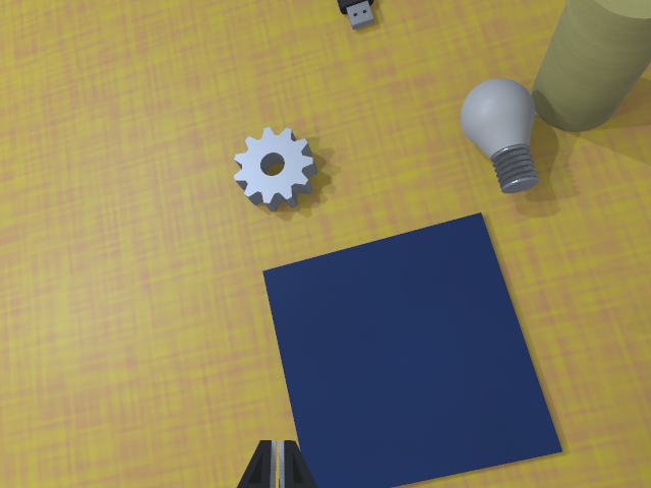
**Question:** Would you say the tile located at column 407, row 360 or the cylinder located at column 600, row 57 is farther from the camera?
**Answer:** The tile.

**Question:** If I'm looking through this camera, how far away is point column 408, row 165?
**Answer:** 284 millimetres.

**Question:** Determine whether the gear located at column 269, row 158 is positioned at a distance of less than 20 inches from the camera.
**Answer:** Yes.

